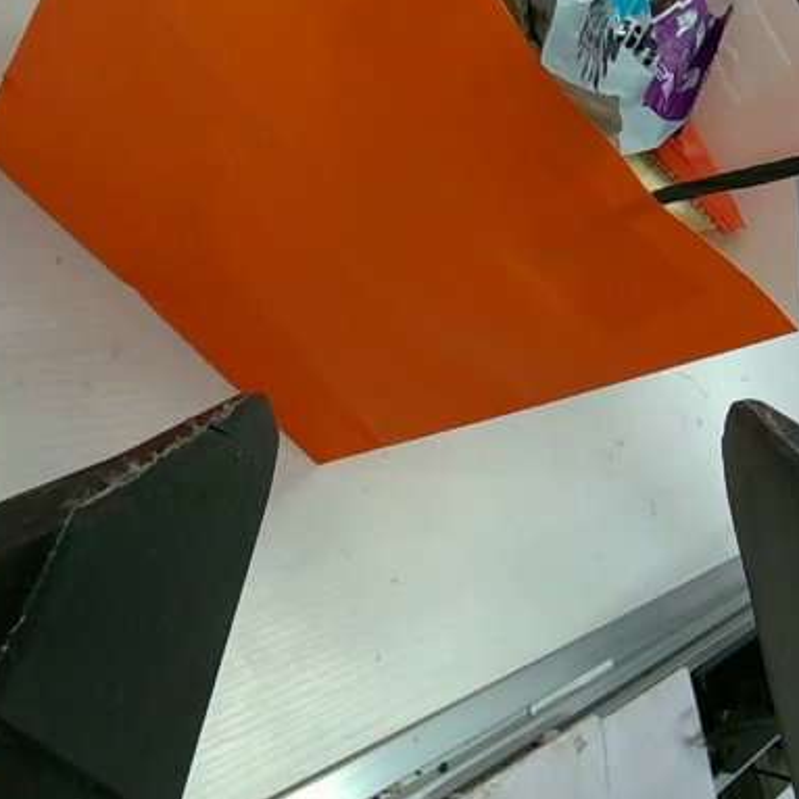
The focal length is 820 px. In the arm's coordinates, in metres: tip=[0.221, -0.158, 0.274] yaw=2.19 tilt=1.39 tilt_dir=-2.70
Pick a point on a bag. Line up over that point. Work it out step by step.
Bag: at (274, 94)
Going straight down, the gripper lands at: (59, 561)
Offset right in the image ≈ -0.020 m, ignoring height (the point only appears right of the landing spot because of the viewpoint)
Offset up in the image ≈ 0.109 m
Image right, in the arm's axes = (cos(yaw), sin(yaw)) = (cos(2.19), sin(2.19)) = (-0.580, 0.814)
Image up, in the arm's axes = (-sin(yaw), cos(yaw)) = (-0.814, -0.580)
Move = offset right × image right + offset up × image up = -0.020 × (-0.580, 0.814) + 0.109 × (-0.814, -0.580) = (-0.077, -0.080) m
New position = tip + move = (0.221, -0.158) + (-0.077, -0.080) = (0.144, -0.238) m
Length of the move = √((-0.077)² + (-0.080)²) = 0.111 m
Already lined up (within 0.02 m)? 0.111 ≥ 0.02, so no
